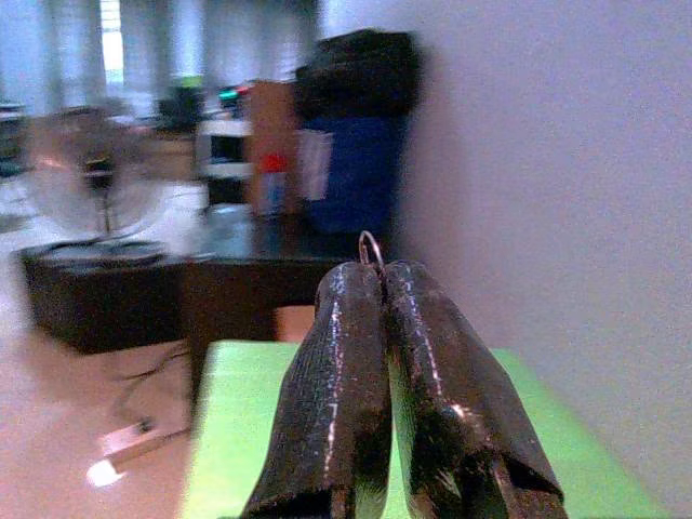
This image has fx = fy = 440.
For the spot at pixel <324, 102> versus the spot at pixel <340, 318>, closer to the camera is the spot at pixel <340, 318>.
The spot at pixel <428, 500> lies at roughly 2.5 inches from the camera.
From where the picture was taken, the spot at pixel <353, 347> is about 2.6 inches away.
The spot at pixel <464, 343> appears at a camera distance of 2.6 inches.
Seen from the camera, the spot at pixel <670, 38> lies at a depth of 17.0 inches.
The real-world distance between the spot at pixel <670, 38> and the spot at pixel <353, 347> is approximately 21.2 inches.
